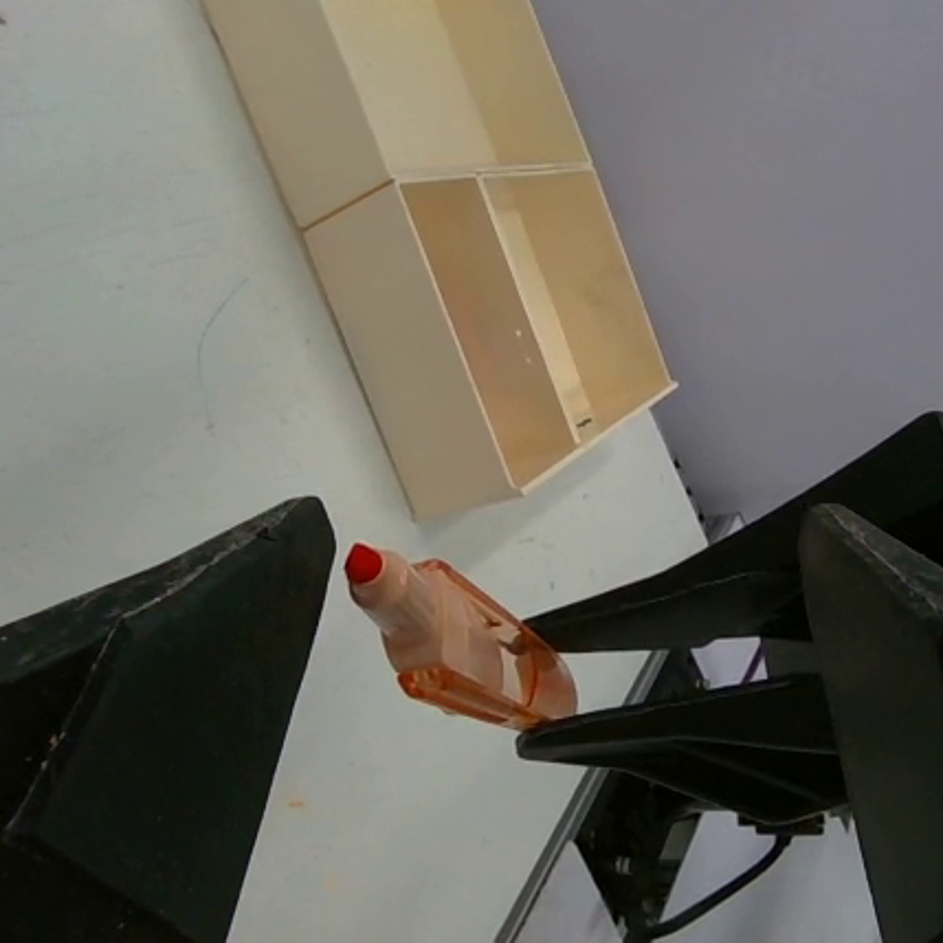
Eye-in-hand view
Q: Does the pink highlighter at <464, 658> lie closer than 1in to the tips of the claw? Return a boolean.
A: False
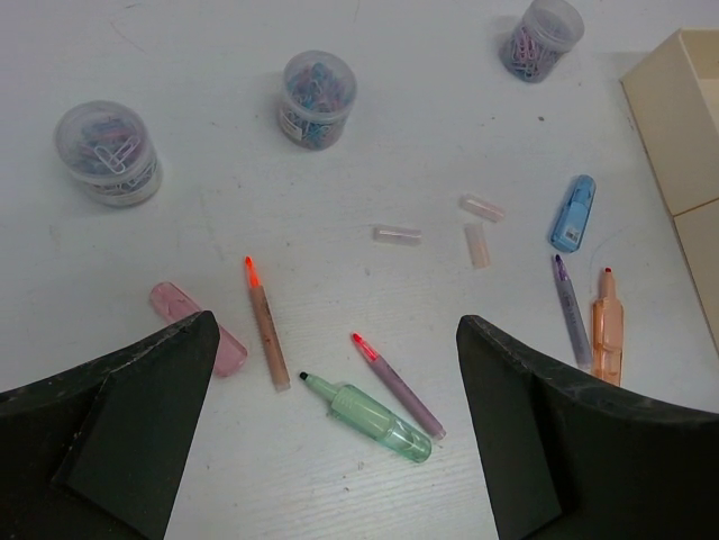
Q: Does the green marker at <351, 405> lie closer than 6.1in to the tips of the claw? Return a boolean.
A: False
